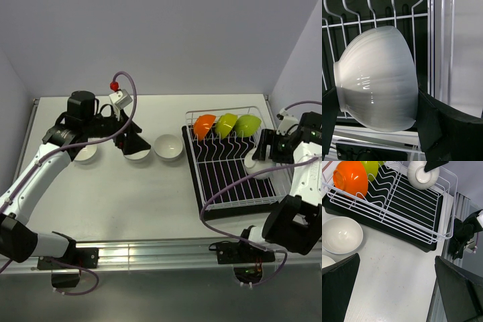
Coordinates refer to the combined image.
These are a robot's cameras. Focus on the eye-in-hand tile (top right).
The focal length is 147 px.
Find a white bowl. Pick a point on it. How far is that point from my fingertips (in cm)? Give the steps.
Where the fingertips would meet: pixel (376, 88), depth ≈ 14.9 cm
White bowl: pixel (375, 72), depth ≈ 11.9 cm
Forward = object depth - fingertip depth = 11.9 - 14.9 = -3.0 cm
Right of the fingertips ≈ 0.0 cm
Down from the fingertips ≈ -1.7 cm
Total distance = √(forward² + right² + down²) = √((-3.0)² + 0.0² + (-1.7)²) = 3.4 cm
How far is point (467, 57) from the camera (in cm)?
27.0
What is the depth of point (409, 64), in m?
0.123
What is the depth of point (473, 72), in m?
0.275
